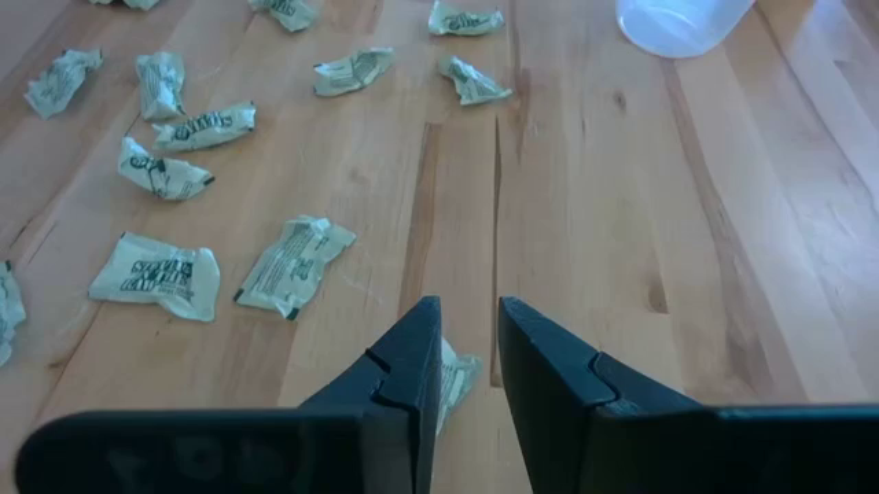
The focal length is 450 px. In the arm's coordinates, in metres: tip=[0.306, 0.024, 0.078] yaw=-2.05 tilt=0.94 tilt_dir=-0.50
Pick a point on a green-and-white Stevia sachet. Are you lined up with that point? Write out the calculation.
Green-and-white Stevia sachet: at (50, 93)
Where the gripper would land if lowered straight down: (454, 409)
Error right in the picture ≈ -0.229 m
Error up in the picture ≈ 0.166 m
Picture right, in the arm's axes = (cos(yaw), sin(yaw)) = (cos(-2.05), sin(-2.05)) = (-0.461, -0.887)
Picture up, in the arm's axes = (-sin(yaw), cos(yaw)) = (0.887, -0.461)
Move = error right × picture right + error up × picture up = -0.229 × (-0.461, -0.887) + 0.166 × (0.887, -0.461) = (0.253, 0.127) m
Target = tip + move = (0.306, 0.024) + (0.253, 0.127) = (0.559, 0.151) m
Distance to move = √(0.253² + 0.127²) = 0.283 m
Lined up (within 0.02 m)? 0.283 ≥ 0.02, so no
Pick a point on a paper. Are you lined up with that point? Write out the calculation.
Paper: at (282, 281)
Where the gripper would land if lowered straight down: (454, 409)
Error right in the picture ≈ -0.079 m
Error up in the picture ≈ 0.054 m
Picture right, in the arm's axes = (cos(yaw), sin(yaw)) = (cos(-2.05), sin(-2.05)) = (-0.461, -0.887)
Picture up, in the arm's axes = (-sin(yaw), cos(yaw)) = (0.887, -0.461)
Move = error right × picture right + error up × picture up = -0.079 × (-0.461, -0.887) + 0.054 × (0.887, -0.461) = (0.084, 0.045) m
Target = tip + move = (0.306, 0.024) + (0.084, 0.045) = (0.390, 0.069) m
Distance to move = √(0.084² + 0.045²) = 0.095 m
Lined up (within 0.02 m)? 0.095 ≥ 0.02, so no
